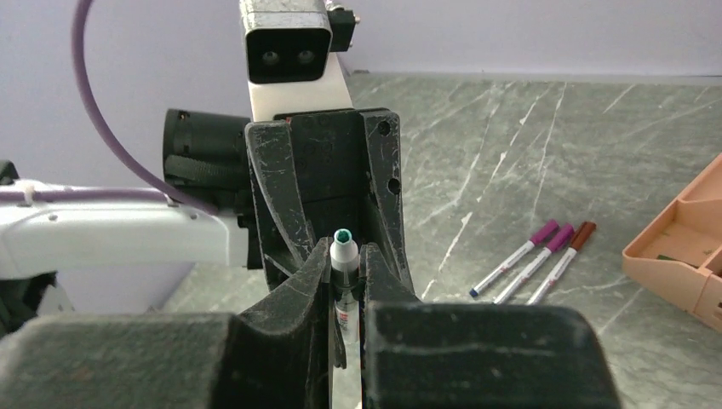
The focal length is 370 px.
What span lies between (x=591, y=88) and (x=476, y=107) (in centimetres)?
17.6

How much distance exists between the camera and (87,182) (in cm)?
63.3

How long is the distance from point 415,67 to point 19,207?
0.720 metres

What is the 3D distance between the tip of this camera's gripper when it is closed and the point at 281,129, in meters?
0.078

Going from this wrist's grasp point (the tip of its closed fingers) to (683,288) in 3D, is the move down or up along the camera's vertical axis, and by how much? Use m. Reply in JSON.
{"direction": "down", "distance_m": 0.058}

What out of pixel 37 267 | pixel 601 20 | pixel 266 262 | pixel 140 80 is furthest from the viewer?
pixel 140 80

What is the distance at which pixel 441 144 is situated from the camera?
0.644m

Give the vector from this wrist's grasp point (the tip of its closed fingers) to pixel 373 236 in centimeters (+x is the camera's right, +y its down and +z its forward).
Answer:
(0.9, 0.0, 5.7)

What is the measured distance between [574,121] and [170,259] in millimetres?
547

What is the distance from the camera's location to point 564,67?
607 millimetres

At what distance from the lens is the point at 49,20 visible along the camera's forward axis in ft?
1.820

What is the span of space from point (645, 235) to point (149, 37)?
0.796 meters

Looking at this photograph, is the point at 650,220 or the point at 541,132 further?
the point at 541,132

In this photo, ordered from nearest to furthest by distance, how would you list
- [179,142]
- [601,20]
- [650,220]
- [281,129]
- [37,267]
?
[281,129]
[179,142]
[37,267]
[650,220]
[601,20]

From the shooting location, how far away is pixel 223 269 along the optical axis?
28.92 inches

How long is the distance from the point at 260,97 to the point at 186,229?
0.146 meters

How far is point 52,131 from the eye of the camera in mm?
586

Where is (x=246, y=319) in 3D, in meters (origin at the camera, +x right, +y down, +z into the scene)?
(-0.025, 0.024, 0.077)

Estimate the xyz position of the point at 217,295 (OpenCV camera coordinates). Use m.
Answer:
(-0.285, 0.175, 0.698)

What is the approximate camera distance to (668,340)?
0.347 metres

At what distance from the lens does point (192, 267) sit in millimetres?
789

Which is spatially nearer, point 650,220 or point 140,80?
point 650,220

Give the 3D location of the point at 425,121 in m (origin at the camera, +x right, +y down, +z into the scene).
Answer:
(0.109, -0.154, 0.699)

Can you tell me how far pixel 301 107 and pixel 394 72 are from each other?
698mm

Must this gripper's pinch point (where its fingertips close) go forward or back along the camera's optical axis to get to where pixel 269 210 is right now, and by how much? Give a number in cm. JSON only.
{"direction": "forward", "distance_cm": 5.0}

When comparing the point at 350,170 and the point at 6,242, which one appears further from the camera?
the point at 6,242

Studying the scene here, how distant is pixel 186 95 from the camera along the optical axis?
0.714 m
